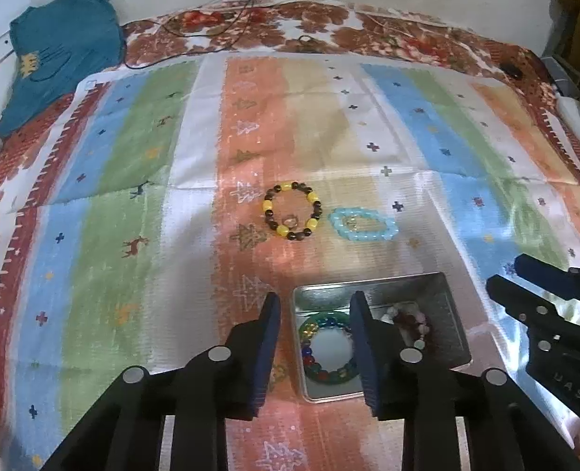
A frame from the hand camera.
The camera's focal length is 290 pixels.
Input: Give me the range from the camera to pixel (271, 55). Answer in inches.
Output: 22.9
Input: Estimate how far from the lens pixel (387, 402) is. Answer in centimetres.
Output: 6.5
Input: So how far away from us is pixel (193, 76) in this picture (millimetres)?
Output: 510
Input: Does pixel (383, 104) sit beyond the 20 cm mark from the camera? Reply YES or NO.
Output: YES
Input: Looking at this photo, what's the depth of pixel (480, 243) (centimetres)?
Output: 33.0
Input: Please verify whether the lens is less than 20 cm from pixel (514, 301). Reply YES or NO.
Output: YES
